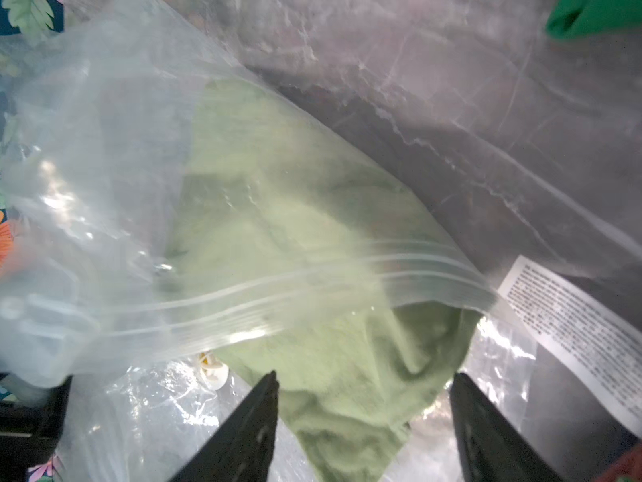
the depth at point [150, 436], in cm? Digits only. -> 33.3
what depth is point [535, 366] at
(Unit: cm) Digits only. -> 12.5
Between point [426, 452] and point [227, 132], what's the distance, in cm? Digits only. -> 23.2
